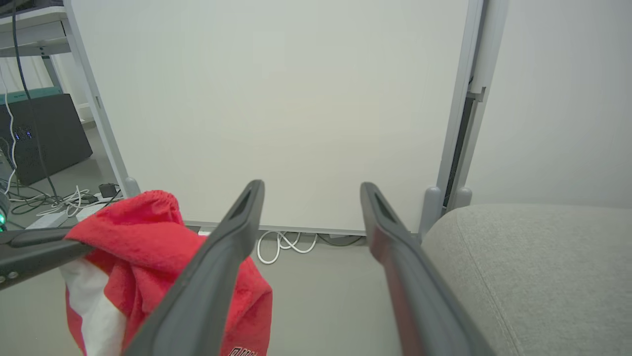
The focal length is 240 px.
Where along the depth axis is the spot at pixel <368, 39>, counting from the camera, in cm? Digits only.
53.5
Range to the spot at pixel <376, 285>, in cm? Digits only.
68.1
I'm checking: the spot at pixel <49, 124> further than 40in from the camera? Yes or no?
Yes.
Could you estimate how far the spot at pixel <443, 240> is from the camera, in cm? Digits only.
37.9
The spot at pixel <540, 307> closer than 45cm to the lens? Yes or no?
Yes.
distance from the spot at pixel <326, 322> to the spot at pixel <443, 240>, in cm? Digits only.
37.6
